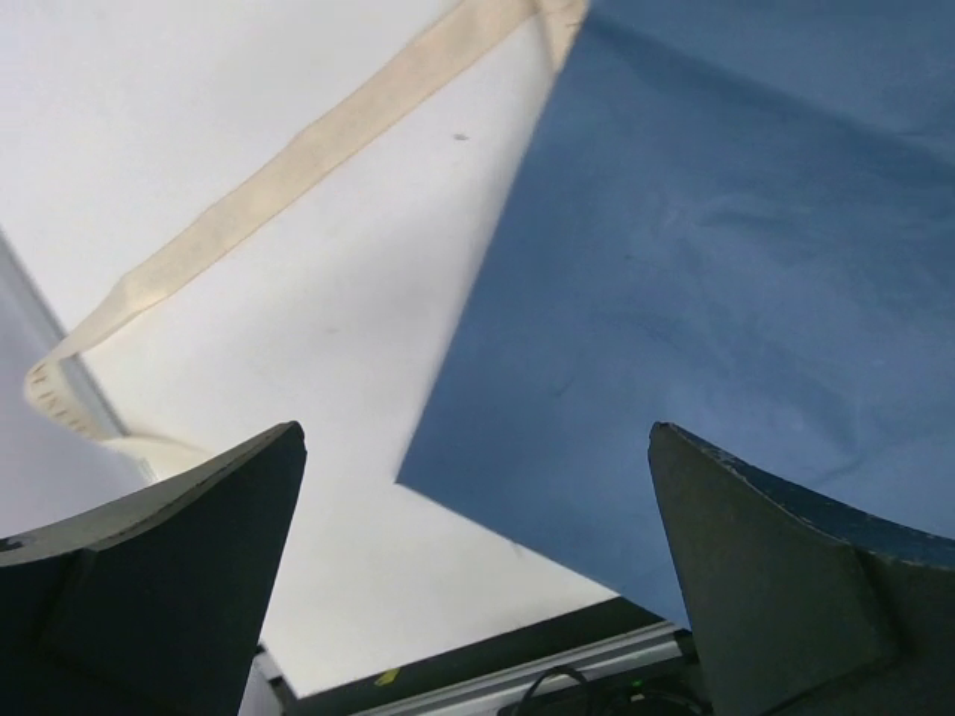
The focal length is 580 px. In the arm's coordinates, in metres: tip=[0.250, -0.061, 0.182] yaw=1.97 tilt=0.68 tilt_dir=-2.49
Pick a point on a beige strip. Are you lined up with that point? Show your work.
Beige strip: pixel (475, 26)
Where the gripper would land if lowered straight down: (547, 337)
Gap right in the image ≈ -0.037 m
Gap up in the image ≈ 0.149 m
Image right, in the arm's axes = (cos(yaw), sin(yaw)) = (cos(1.97), sin(1.97)) = (-0.389, 0.921)
Image up, in the arm's axes = (-sin(yaw), cos(yaw)) = (-0.921, -0.389)
Move = gap right × image right + gap up × image up = -0.037 × (-0.389, 0.921) + 0.149 × (-0.921, -0.389) = (-0.123, -0.092) m
New position = tip + move = (0.250, -0.061) + (-0.123, -0.092) = (0.127, -0.153) m
Distance to move = √((-0.123)² + (-0.092)²) = 0.154 m
Lined up (within 0.02 m)? 0.154 ≥ 0.02, so no
